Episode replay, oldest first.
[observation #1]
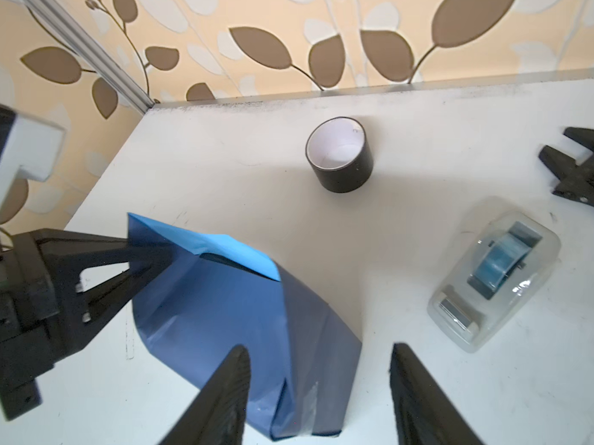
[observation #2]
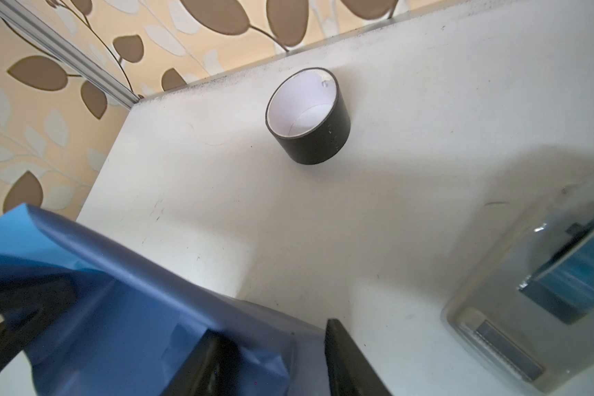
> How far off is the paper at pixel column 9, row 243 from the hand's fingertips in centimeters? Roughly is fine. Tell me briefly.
The fingertips are 12 cm from the paper at pixel column 9, row 243.
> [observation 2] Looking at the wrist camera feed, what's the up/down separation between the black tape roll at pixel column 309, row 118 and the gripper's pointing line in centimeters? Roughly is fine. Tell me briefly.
Go 4 cm up.
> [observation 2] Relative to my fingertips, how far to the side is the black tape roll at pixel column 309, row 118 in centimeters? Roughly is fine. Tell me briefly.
Something like 5 cm to the right.
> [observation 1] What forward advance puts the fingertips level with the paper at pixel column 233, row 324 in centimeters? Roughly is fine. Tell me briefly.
Around 8 cm to go.
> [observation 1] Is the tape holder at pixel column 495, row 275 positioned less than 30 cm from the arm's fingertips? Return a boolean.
true
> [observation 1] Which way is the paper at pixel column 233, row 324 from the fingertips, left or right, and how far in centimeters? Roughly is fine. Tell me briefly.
Maybe 6 cm to the left.
